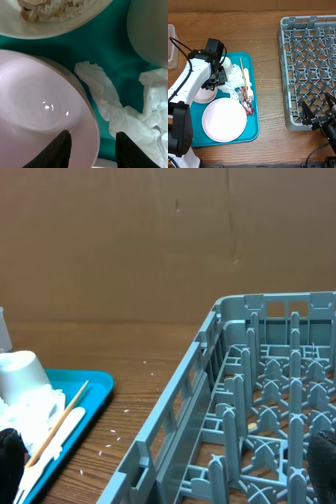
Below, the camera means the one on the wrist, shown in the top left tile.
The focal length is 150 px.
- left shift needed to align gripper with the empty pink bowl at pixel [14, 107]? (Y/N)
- Y
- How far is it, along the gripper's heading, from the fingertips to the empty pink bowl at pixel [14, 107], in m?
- 0.047 metres
